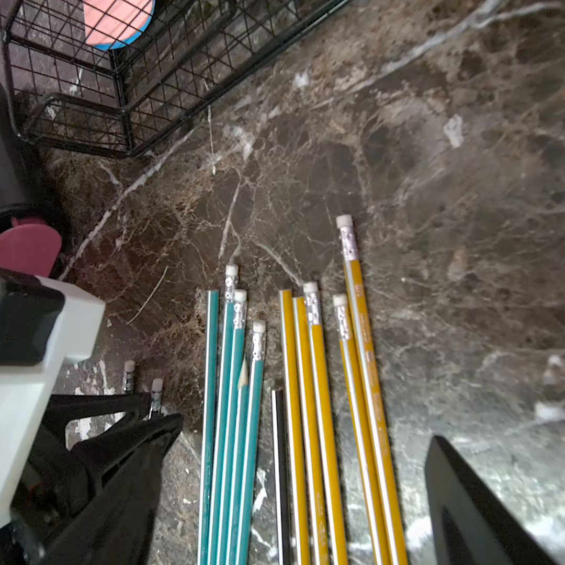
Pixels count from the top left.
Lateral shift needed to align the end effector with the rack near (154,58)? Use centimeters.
8.6 centimeters to the left
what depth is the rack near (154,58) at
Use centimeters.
23.8 centimeters
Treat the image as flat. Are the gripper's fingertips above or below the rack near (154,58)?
below
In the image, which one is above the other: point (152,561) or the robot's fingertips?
the robot's fingertips
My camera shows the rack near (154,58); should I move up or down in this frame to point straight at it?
up
